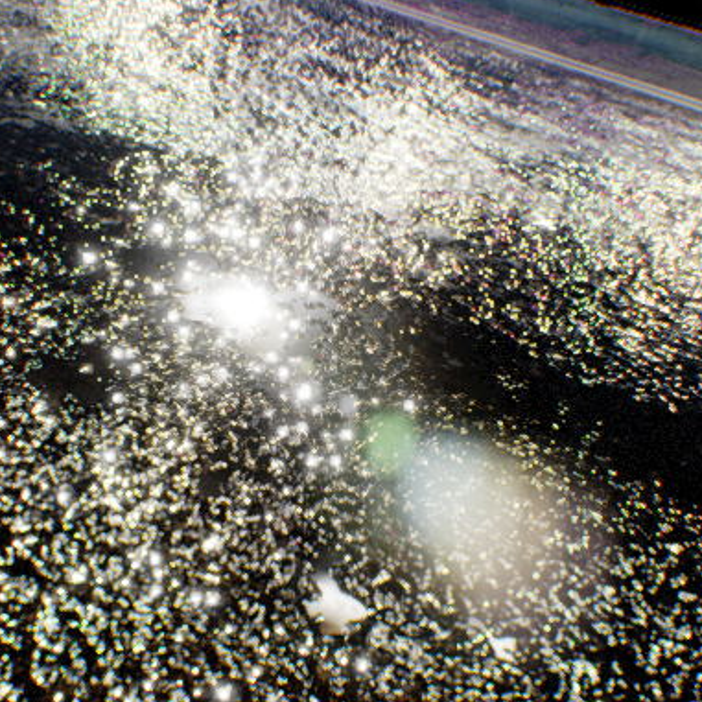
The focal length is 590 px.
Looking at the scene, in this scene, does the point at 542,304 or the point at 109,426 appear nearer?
the point at 109,426

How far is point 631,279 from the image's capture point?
63.7 inches

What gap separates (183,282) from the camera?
44.9 inches

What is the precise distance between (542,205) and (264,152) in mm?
885

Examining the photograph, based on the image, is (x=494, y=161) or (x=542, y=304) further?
(x=494, y=161)

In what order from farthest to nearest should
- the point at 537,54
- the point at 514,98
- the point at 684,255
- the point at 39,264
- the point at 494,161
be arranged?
the point at 537,54 > the point at 514,98 > the point at 494,161 > the point at 684,255 > the point at 39,264

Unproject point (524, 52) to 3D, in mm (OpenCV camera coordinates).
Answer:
(1209, -2091, 4354)

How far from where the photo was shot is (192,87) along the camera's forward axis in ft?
6.97

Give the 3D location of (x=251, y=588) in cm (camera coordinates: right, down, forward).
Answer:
(-12, 28, 67)

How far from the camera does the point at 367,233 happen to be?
1.49 metres

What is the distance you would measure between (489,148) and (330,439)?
175 cm

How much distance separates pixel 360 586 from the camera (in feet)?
2.32

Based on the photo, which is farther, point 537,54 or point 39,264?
point 537,54

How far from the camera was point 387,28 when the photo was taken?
3.97 m

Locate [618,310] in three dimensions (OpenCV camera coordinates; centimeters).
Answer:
(64, -9, 145)

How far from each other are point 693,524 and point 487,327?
1.71 feet

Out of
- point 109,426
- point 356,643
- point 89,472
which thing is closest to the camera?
point 356,643

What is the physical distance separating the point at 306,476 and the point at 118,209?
2.74 feet

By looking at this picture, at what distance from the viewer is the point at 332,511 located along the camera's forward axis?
79 cm

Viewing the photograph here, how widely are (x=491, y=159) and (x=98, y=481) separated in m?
1.88

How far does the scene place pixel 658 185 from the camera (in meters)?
2.39

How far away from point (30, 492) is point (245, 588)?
0.97 feet

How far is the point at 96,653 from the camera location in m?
0.58
